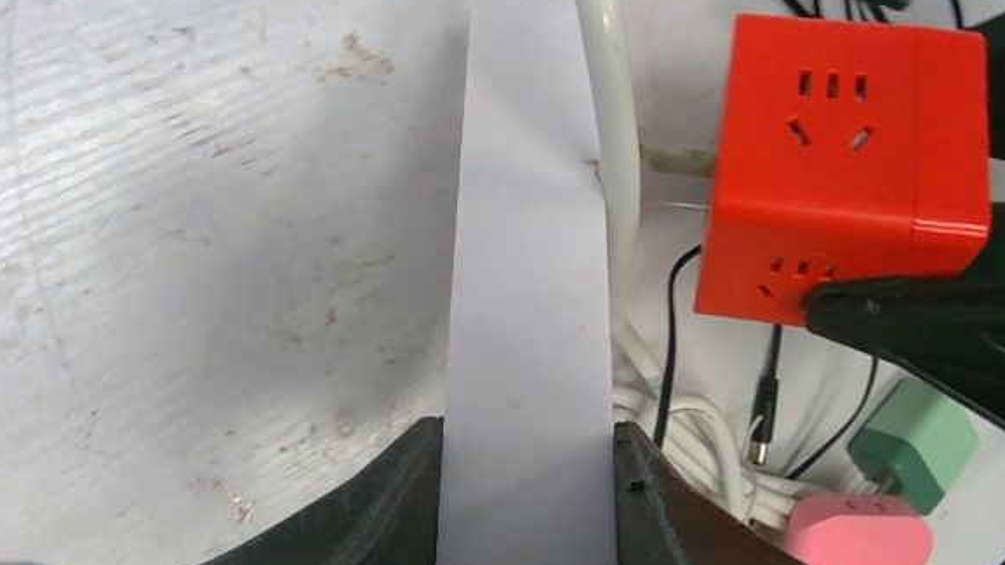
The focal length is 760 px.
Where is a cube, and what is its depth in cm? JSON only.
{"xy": [842, 148], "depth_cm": 16.5}
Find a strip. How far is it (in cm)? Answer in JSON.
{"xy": [529, 270], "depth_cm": 14.7}
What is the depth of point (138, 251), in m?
0.198
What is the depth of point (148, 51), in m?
0.191
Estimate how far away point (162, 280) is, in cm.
20.2
